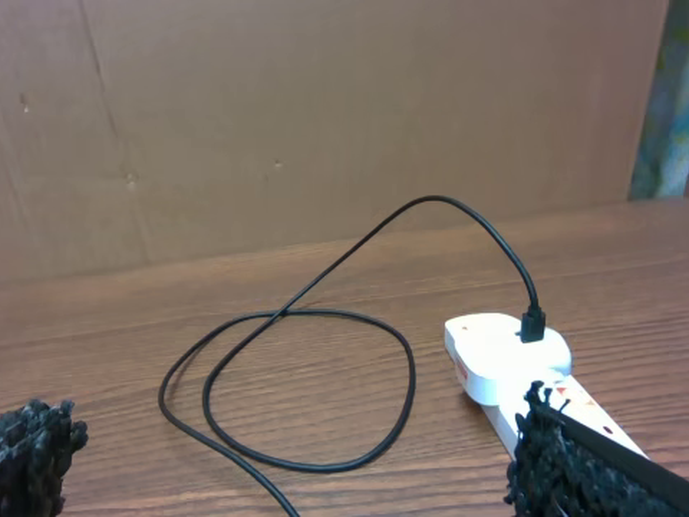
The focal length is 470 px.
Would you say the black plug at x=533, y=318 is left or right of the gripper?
Right
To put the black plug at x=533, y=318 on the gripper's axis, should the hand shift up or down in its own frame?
Down
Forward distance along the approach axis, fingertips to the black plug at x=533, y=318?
Around 18.4 centimeters
